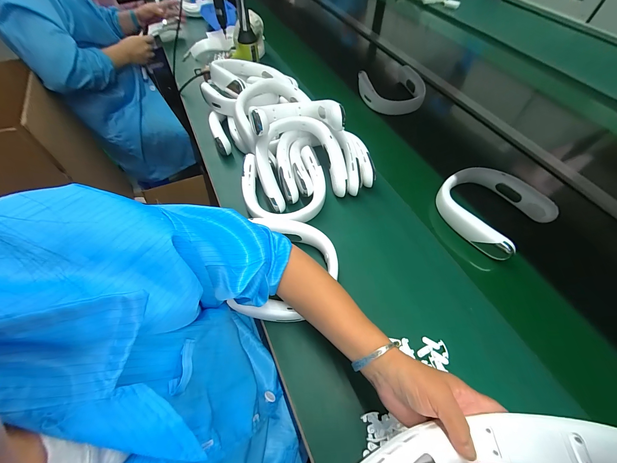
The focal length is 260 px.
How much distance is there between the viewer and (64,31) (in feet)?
2.44

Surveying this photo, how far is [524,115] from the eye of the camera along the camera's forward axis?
139.5 centimetres

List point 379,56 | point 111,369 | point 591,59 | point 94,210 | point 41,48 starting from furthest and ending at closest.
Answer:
point 379,56 > point 591,59 > point 41,48 > point 94,210 > point 111,369

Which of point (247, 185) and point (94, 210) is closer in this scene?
point (94, 210)

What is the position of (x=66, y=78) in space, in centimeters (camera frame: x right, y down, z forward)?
(-70.1, -44.4, 75.8)

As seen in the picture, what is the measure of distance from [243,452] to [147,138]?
3.823ft

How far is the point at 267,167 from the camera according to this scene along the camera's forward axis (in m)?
0.59

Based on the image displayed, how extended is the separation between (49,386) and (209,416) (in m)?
0.14

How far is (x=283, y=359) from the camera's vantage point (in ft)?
1.42

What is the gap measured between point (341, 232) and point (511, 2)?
172.9 cm

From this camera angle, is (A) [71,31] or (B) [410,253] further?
(A) [71,31]

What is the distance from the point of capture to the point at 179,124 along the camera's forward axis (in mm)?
1081

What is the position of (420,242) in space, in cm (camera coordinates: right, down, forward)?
(24.8, 2.4, 58.1)

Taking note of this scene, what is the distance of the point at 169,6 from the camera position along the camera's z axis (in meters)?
1.09

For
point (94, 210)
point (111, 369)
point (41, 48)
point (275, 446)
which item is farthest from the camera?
point (41, 48)

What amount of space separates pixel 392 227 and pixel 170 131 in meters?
0.97

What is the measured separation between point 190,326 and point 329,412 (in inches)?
10.82

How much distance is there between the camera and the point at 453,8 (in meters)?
1.33

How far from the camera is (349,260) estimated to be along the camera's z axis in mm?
625

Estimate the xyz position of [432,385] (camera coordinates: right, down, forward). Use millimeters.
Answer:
(125, 156, 263)

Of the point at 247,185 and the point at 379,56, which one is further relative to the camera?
the point at 379,56

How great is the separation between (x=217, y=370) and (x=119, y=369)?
12.0 cm

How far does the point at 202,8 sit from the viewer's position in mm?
1091
